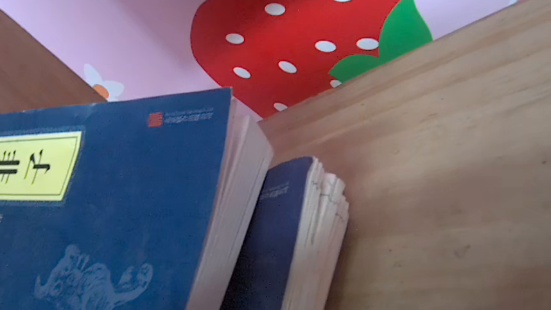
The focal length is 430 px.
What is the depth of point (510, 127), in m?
0.141
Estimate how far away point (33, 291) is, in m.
0.162
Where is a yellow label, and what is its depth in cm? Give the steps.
Position in the image: (18, 168)
Edge pixels: (11, 136), (11, 200)
Span in the image = 200 - 136 = 64 px
Physical span ≈ 3.0 cm
Distance from the camera = focal length · physical span / span in the image = 430 · 3.0 / 64 = 20.2 cm
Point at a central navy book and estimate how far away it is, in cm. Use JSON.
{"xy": [70, 248], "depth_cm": 16.2}
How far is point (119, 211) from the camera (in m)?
0.158
